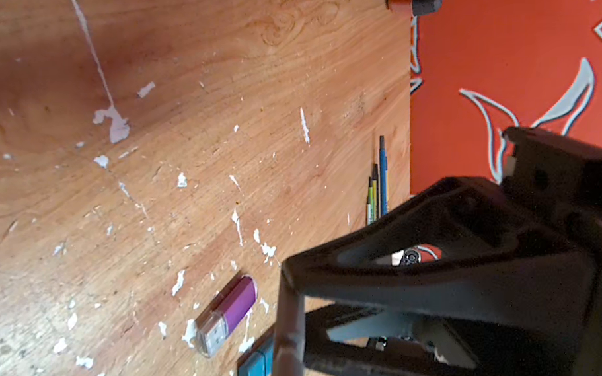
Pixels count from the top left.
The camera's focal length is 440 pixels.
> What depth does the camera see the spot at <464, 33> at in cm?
66.8 cm.
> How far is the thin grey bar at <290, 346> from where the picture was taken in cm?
11.6 cm.
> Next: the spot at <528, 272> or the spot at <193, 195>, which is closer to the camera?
The spot at <528, 272>.
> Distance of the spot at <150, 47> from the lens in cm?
17.4 cm.
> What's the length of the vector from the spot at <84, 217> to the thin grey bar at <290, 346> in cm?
8.6 cm.
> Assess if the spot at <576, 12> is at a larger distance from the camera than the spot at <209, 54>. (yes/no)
Yes.
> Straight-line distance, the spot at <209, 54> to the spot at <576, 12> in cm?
59.0 cm.
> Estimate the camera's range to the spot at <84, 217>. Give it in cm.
15.2 cm.
